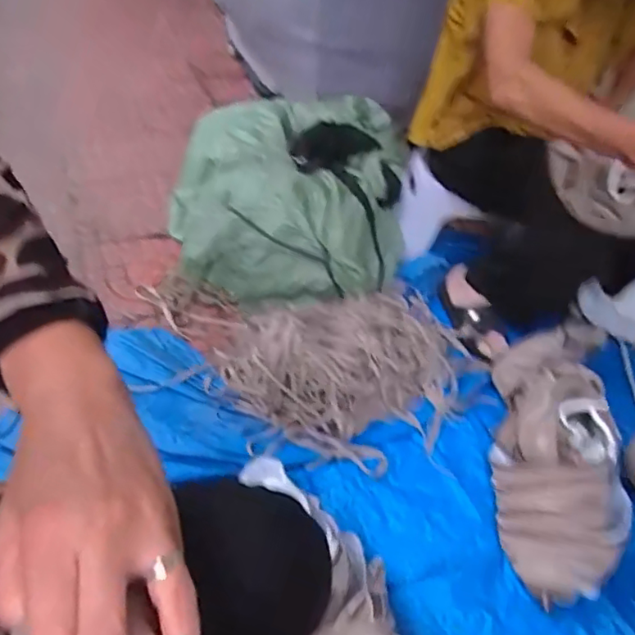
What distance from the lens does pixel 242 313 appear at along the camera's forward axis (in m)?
1.18

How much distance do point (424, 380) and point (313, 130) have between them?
668 mm

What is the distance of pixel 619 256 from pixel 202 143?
0.88 m

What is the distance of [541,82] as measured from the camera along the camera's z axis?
0.71m

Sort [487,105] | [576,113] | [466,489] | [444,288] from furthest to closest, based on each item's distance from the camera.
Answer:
[444,288], [487,105], [466,489], [576,113]

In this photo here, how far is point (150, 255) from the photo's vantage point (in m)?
1.31

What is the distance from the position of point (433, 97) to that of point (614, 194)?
0.52 m

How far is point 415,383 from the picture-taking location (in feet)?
3.35

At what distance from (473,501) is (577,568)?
0.19 meters

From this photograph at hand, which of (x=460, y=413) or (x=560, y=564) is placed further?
(x=460, y=413)

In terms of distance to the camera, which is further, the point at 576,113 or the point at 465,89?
the point at 465,89

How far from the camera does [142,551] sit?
248mm

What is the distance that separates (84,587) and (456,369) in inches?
36.51

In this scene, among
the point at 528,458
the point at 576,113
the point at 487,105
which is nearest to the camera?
the point at 576,113

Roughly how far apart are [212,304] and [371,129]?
1.865 ft

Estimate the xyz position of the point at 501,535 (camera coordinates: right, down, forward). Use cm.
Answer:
(26.8, 31.7, 81.4)

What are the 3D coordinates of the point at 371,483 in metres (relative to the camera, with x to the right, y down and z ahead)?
(0.087, 0.268, 0.904)

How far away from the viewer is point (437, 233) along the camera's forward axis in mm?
1275

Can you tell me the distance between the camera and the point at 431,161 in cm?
117.0

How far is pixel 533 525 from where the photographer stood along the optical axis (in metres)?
0.78

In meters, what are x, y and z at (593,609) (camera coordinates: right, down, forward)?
(0.386, 0.407, 0.780)

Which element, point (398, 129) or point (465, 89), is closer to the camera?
point (465, 89)

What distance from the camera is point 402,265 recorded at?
127.5 centimetres
